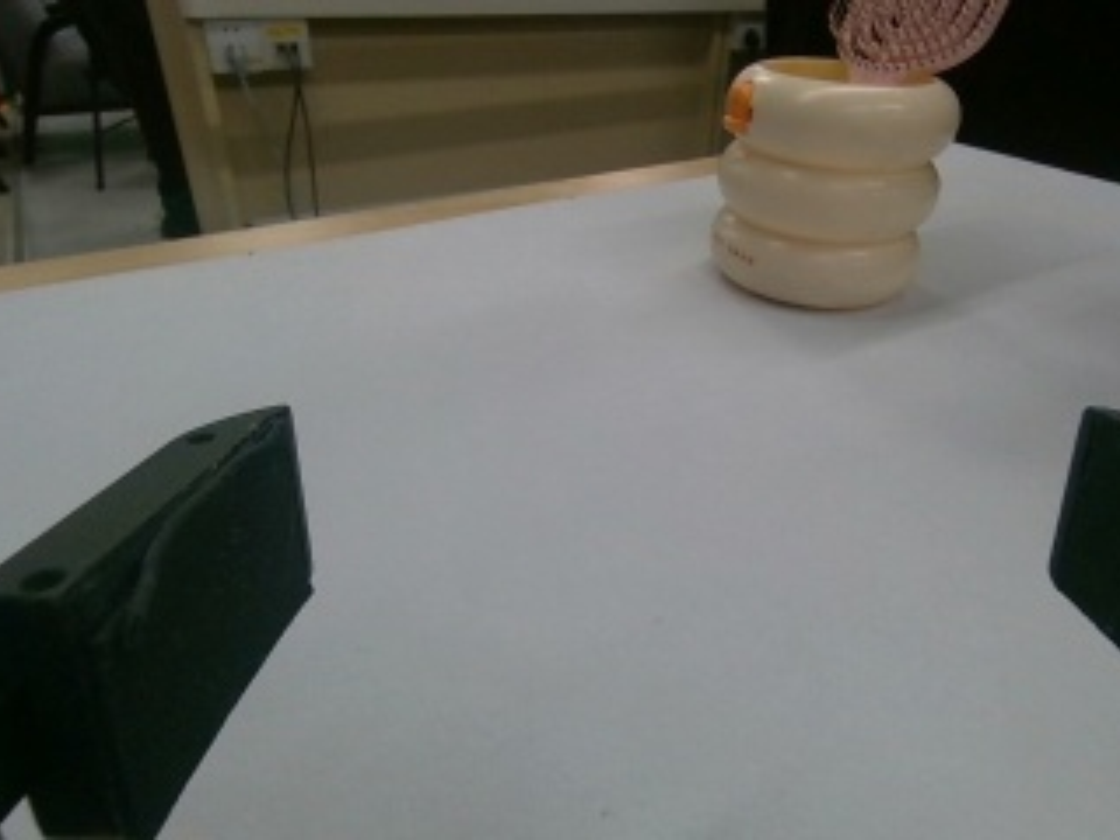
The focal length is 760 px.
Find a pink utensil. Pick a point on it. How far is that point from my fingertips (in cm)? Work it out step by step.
Where the fingertips would meet: at (667, 463), depth ~ 11.2 cm
Pink utensil: at (904, 40), depth ~ 32.6 cm
Forward = object depth - fingertip depth = 32.6 - 11.2 = 21.4 cm
Right of the fingertips ~ 12.3 cm
Down from the fingertips ~ -17.0 cm
Distance = sqrt(forward**2 + right**2 + down**2) = sqrt(21.4**2 + 12.3**2 + (-17.0)**2) = 30.0 cm
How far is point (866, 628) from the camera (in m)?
0.20
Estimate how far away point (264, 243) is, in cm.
44.8
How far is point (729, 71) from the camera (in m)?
1.86
